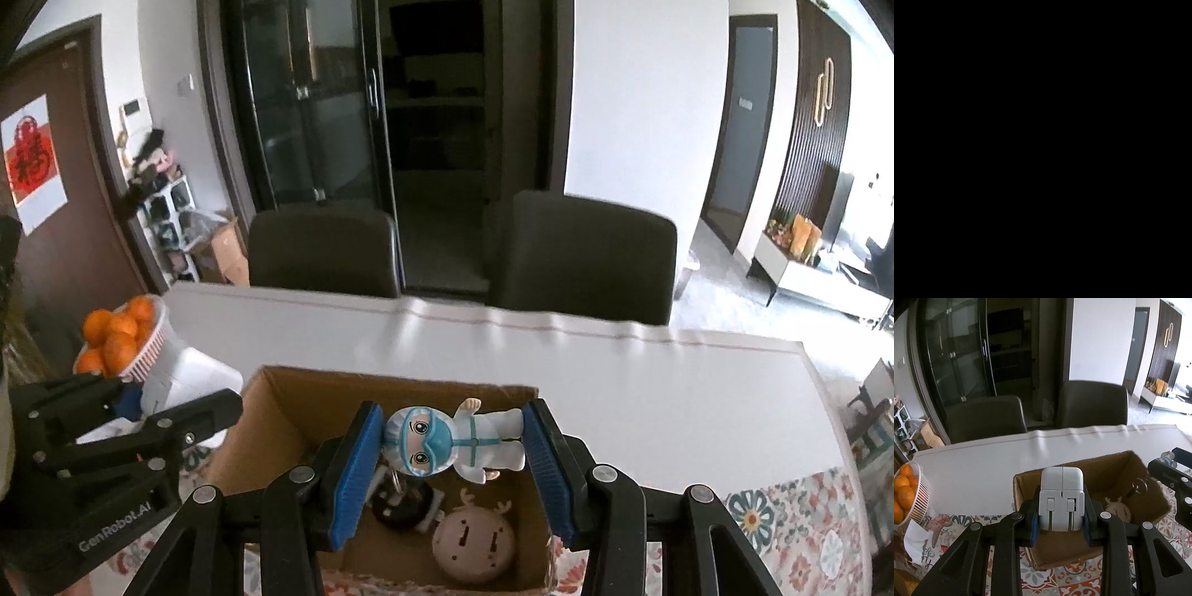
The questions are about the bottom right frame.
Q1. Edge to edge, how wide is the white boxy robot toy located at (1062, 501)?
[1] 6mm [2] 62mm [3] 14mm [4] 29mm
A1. 4

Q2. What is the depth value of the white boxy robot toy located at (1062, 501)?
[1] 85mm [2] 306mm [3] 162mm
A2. 1

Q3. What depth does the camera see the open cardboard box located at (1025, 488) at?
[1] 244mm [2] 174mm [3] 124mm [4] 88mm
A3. 1

